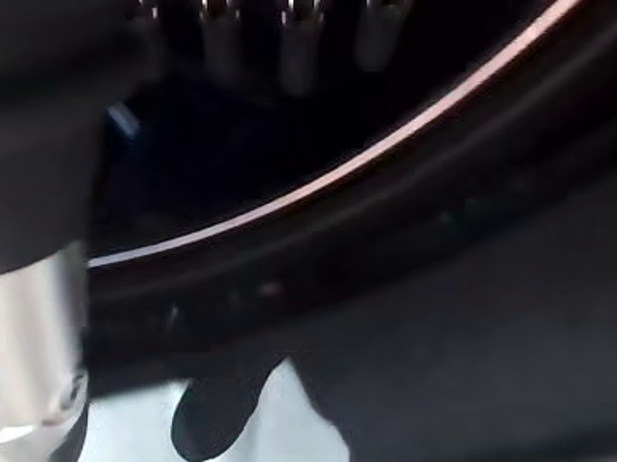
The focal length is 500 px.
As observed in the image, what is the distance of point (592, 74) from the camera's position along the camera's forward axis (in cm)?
12.5

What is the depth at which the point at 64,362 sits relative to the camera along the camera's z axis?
0.308ft

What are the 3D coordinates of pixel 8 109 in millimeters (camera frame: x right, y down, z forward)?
(-35, -14, 54)

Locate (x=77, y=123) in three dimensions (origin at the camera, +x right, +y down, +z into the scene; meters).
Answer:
(-0.030, -0.014, 0.062)

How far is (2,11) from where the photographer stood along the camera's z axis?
48mm

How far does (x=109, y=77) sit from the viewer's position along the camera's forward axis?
62 mm

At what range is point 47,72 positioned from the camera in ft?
0.181

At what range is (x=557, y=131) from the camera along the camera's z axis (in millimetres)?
157

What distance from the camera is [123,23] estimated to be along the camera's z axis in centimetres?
6.1

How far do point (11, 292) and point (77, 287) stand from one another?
1.3 centimetres

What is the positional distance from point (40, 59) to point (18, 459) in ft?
0.286

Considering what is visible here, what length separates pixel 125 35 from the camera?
6.2cm

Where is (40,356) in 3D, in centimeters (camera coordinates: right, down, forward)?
(-4.9, 2.3, 8.8)

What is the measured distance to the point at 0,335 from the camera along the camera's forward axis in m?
0.081
